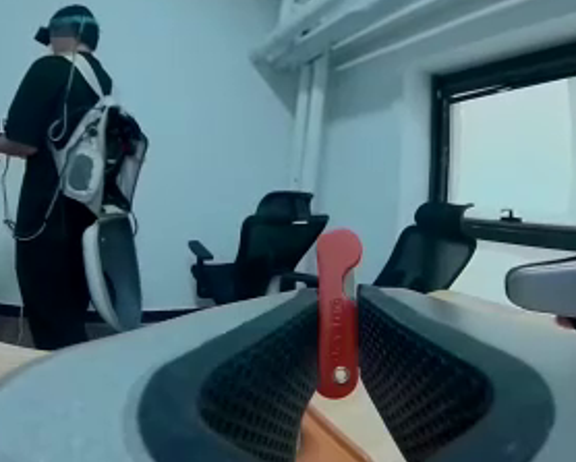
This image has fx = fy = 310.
Taking depth into account, the surface at (286, 44) and the surface at (282, 228) are 1.30 m apart.
The segment joining the surface at (305, 156) and the surface at (148, 245) has a length of 1.18 m.
For the surface at (282, 228) versus the surface at (305, 156), closer to the camera is the surface at (282, 228).
Of the two, the surface at (560, 218) and the surface at (102, 52), the one nearest the camera is the surface at (560, 218).
